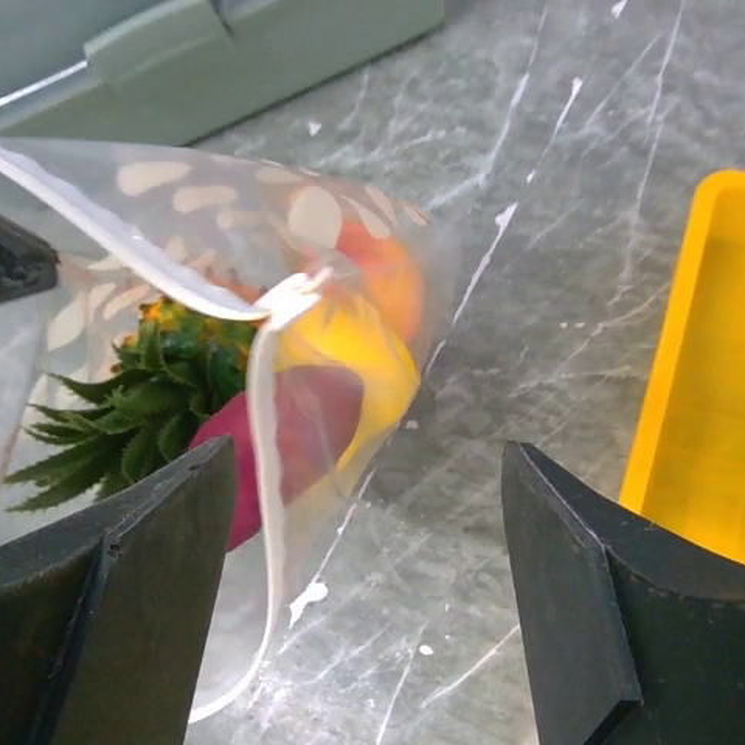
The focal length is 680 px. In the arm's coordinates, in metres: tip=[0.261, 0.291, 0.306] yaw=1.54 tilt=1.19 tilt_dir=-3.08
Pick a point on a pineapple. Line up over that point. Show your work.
Pineapple: pixel (179, 371)
Spot straight below the gripper: (501, 538)
Gap right in the image ≈ -0.110 m
Gap up in the image ≈ 0.057 m
Image right, in the arm's axes = (cos(yaw), sin(yaw)) = (cos(1.54), sin(1.54)) = (0.031, 1.000)
Image up, in the arm's axes = (-sin(yaw), cos(yaw)) = (-1.000, 0.031)
Move = gap right × image right + gap up × image up = -0.110 × (0.031, 1.000) + 0.057 × (-1.000, 0.031) = (-0.060, -0.108) m
New position = tip + move = (0.261, 0.291) + (-0.060, -0.108) = (0.201, 0.183) m
Length of the move = √((-0.060)² + (-0.108)²) = 0.124 m
Lined up already (within 0.02 m)? 0.124 ≥ 0.02, so no
